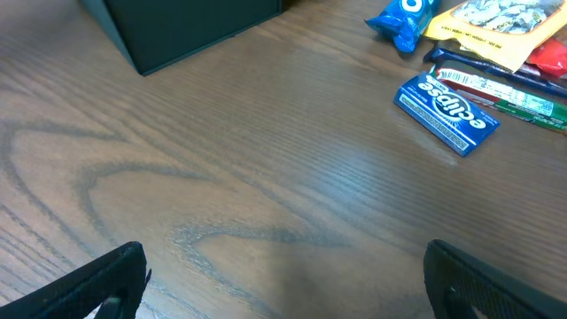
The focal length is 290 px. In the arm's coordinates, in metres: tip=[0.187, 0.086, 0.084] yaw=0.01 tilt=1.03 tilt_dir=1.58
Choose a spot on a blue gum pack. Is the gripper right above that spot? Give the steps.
Blue gum pack: pixel (459, 123)
Going straight down, the gripper lands at: (279, 305)
Error right in the image ≈ 0.141 m
Error up in the image ≈ 0.128 m
Image right, in the arm's axes = (cos(yaw), sin(yaw)) = (cos(0.01), sin(0.01)) = (1.000, 0.010)
Image up, in the arm's axes = (-sin(yaw), cos(yaw)) = (-0.010, 1.000)
Move = error right × image right + error up × image up = 0.141 × (1.000, 0.010) + 0.128 × (-0.010, 1.000) = (0.140, 0.129) m
Goal = tip + move = (0.187, 0.086) + (0.140, 0.129) = (0.327, 0.215) m
Distance to move = √(0.140² + 0.129²) = 0.190 m
Lined up (within 0.02 m)? 0.190 ≥ 0.02, so no
